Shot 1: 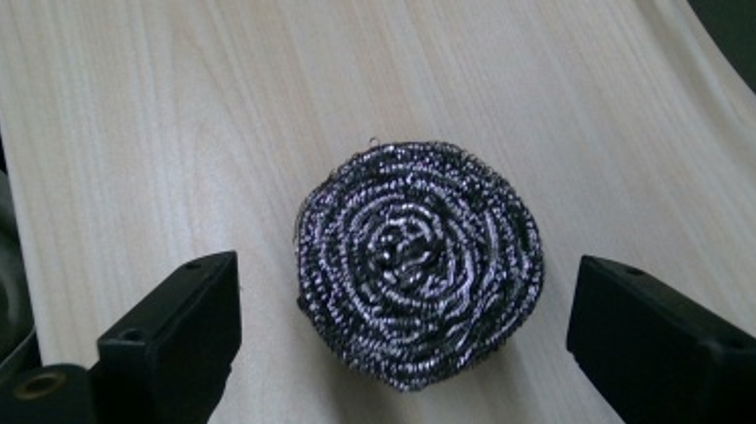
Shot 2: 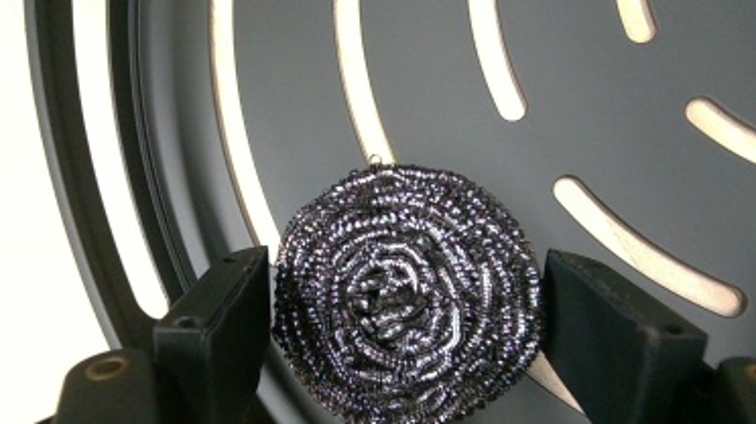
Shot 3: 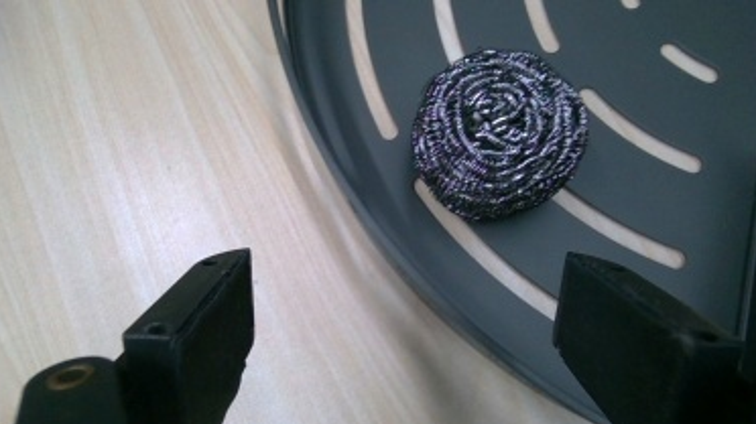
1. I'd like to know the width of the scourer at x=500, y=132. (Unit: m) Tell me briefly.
Somewhere near 0.057 meters.
